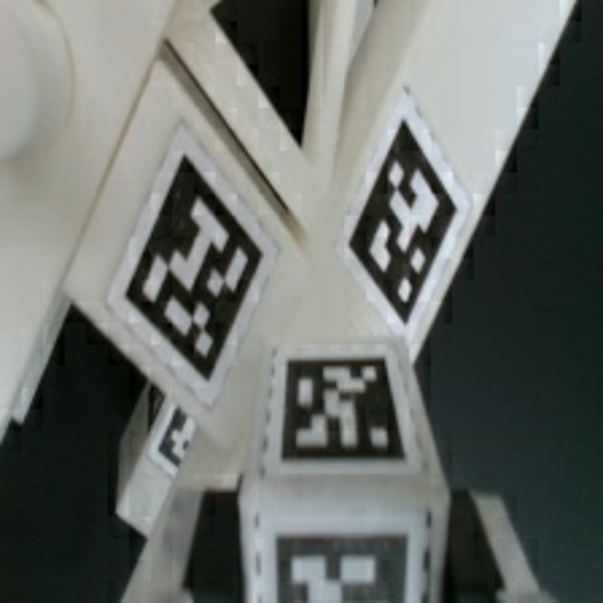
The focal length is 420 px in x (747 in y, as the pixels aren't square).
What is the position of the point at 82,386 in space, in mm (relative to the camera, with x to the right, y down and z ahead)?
(-96, 22, 184)

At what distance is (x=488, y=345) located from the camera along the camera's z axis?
0.202 m

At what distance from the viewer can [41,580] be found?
0.193 metres

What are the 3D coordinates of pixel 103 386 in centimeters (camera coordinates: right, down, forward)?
(-8.8, 2.2, 18.5)

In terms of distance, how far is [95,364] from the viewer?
18.3 cm

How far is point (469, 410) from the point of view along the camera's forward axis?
20.6 centimetres

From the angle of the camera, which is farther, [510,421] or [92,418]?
[510,421]

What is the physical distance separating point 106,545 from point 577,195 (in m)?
0.235

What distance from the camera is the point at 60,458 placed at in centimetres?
18.7

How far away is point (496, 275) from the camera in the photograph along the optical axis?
0.647ft

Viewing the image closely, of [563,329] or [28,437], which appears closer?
[28,437]

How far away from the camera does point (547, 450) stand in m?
0.216

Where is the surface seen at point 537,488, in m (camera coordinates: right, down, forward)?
(0.118, 0.055, 0.218)

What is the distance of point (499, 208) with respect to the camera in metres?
0.192

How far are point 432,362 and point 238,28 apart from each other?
0.392ft

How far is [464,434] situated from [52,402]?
18.8cm

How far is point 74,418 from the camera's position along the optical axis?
0.608ft

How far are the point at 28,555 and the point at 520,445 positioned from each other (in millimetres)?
234

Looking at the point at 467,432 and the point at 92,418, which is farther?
the point at 467,432

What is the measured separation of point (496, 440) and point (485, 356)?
0.086 feet
